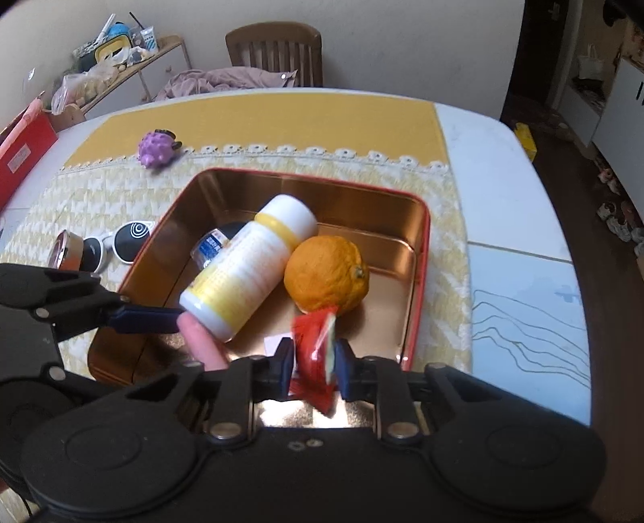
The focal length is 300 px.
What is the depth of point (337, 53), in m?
0.880
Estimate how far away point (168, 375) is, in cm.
7.9
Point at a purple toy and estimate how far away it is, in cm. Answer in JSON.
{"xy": [157, 147], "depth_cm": 31.3}
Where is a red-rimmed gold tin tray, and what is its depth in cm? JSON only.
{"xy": [387, 224], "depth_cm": 22.1}
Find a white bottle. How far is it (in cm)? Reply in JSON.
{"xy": [246, 269], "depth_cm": 18.5}
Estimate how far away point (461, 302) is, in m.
0.212
